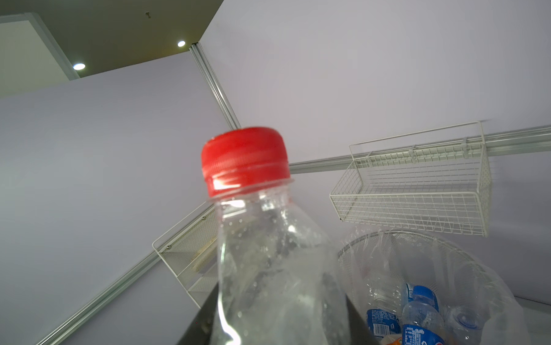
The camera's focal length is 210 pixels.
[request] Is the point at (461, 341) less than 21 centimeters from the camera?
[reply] no
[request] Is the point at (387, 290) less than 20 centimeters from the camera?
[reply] no
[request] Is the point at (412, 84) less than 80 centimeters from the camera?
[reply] yes
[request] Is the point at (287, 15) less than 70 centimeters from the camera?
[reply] yes
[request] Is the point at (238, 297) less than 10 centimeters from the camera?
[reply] yes
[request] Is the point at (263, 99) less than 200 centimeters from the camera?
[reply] yes
